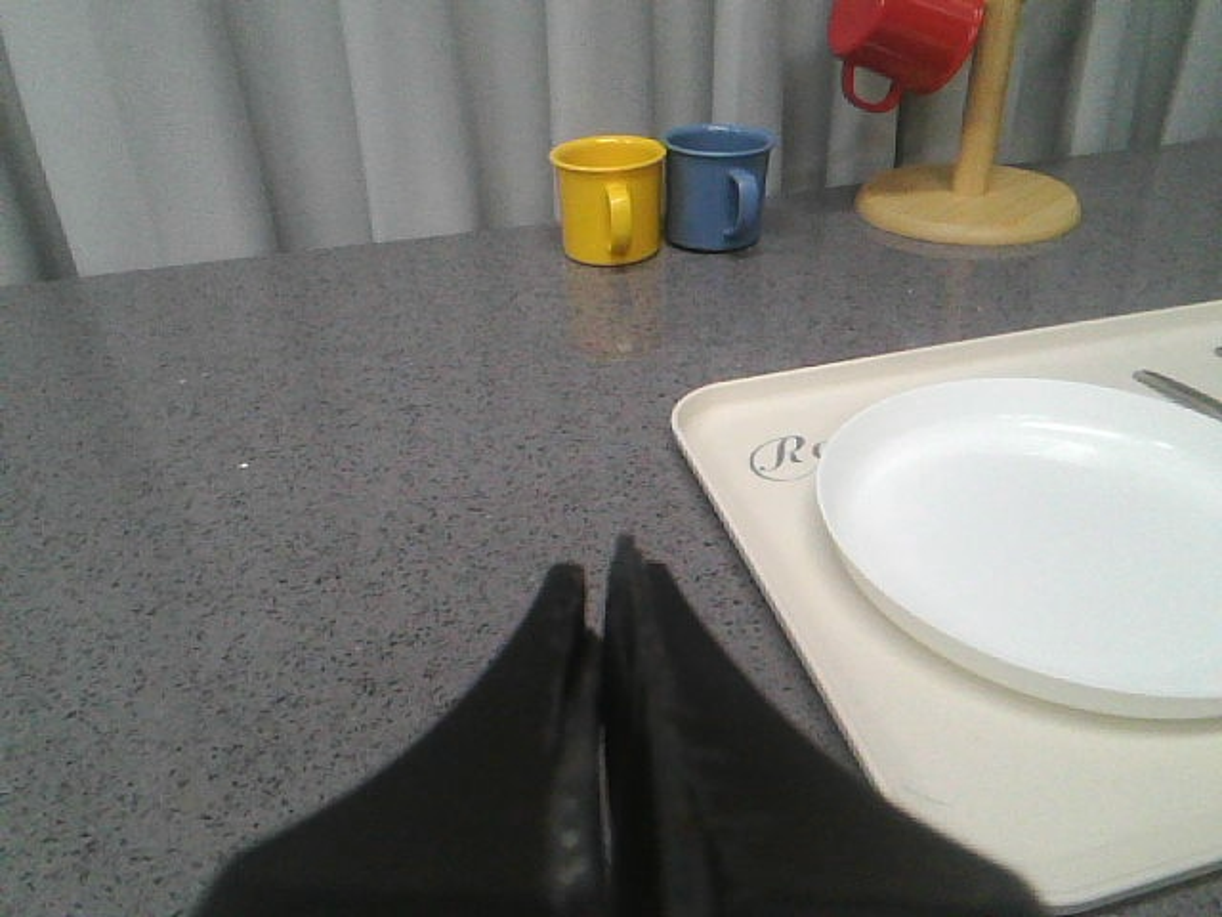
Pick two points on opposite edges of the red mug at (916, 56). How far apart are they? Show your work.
Real size ≈ 7.7 cm
Opposite edges: (837, 56), (967, 56)
Size in the image = 967 - 837 = 130 px
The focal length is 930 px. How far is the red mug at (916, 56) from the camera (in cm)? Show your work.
Distance = focal length × real size / size in the image = 930 × 7.7 / 130 = 55.1 cm
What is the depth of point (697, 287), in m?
0.583
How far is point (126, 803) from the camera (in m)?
0.274
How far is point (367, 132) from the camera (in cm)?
63.5
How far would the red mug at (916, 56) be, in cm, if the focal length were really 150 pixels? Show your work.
Distance = focal length × real size / size in the image = 150 × 7.7 / 130 = 8.9 cm
